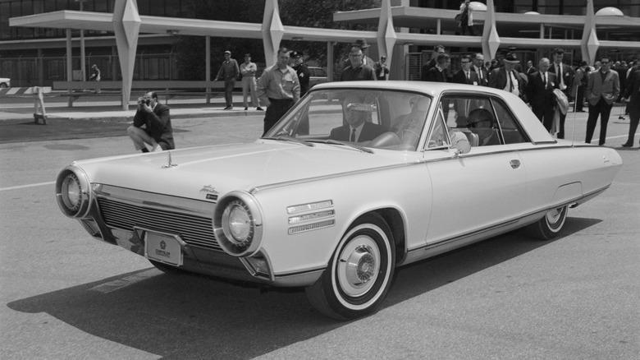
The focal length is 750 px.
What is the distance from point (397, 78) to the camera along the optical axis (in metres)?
42.5

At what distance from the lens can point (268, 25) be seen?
88.1ft

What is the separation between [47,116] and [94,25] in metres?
4.77

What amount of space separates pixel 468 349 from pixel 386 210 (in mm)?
1068

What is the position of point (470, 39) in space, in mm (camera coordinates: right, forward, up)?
(7581, 37688, 7085)

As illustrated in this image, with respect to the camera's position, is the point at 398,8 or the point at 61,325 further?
the point at 398,8

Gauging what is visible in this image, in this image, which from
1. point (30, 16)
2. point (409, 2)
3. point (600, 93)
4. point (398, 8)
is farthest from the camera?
point (409, 2)

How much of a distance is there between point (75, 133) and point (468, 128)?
41.1 ft

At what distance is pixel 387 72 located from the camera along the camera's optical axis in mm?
23203

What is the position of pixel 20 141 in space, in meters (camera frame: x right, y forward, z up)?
(-6.03, 15.09, 0.77)

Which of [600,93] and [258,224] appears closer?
[258,224]

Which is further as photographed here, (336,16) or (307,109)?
(336,16)

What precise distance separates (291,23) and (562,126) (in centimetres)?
3558

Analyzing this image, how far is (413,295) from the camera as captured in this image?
5.25 meters

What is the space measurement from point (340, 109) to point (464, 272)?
5.27ft

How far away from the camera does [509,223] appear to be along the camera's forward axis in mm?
5941

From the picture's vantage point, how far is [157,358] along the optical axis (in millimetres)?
4023

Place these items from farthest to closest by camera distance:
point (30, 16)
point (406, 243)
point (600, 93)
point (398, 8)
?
point (398, 8)
point (30, 16)
point (600, 93)
point (406, 243)

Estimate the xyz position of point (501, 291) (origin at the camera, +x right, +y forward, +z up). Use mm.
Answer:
(1296, 5336, -793)

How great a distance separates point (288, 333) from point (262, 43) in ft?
153

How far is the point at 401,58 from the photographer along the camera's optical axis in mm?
42719

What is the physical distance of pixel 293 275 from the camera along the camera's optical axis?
4.14 metres

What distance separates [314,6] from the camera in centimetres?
4781
